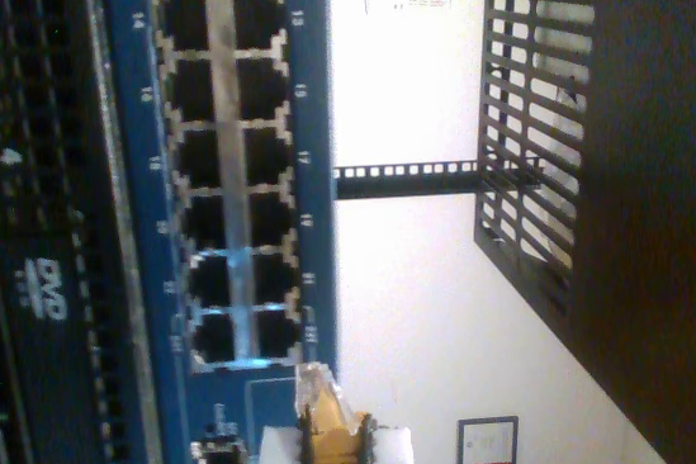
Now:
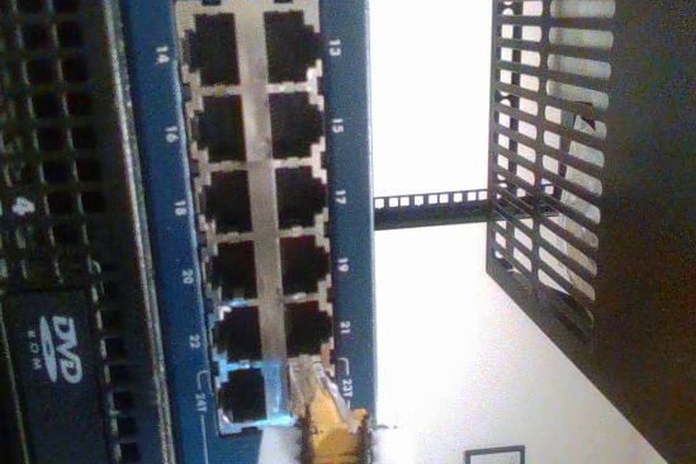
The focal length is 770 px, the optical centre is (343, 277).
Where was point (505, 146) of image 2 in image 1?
[495, 118]
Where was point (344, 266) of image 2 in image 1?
[307, 221]
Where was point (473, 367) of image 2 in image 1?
[469, 338]
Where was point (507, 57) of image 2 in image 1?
[499, 29]
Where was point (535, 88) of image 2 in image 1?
[523, 60]
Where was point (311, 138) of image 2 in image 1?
[275, 102]
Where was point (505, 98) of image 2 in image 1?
[496, 70]
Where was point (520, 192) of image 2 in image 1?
[507, 163]
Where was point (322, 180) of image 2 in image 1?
[286, 141]
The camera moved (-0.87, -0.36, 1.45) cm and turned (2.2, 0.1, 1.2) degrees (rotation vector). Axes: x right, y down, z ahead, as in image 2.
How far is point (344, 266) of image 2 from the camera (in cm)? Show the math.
Same point in image 1: (307, 221)
Lens distortion: small
Corrected for the turn = (307, 221) rotated by (-2.2, -0.1, -1.2) degrees = (305, 251)
Disparity in x = 305 - 344 = -39 px
Pixels from centre = 305 - 343 = -38 px
Depth = (focal length × move right - pixels from centre × move ahead) / disparity = (770 × (-0.87) - (-38) × 1.45) / (-39) = (-669.9 - (-55.1)) / (-39) = -614.8 / (-39) = 15.8 cm
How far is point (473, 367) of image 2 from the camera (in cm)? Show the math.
Same point in image 1: (469, 338)
Lens distortion: small
Corrected for the turn = (469, 338) rotated by (-2.2, -0.1, -1.2) degrees = (470, 365)
Disparity in x = 470 - 473 = -3 px, too small to triangulate
Depth ≈ 268.8 cm
